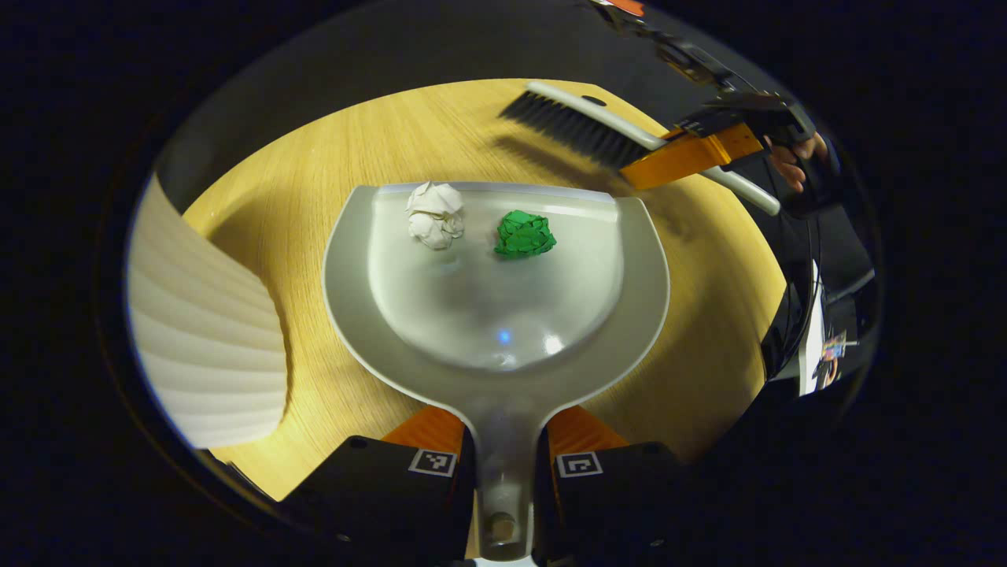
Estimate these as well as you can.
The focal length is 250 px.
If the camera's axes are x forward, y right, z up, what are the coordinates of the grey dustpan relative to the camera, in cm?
(15.1, -10.2, 1.5)
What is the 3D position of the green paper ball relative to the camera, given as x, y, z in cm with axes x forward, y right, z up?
(16.7, 1.4, 4.0)
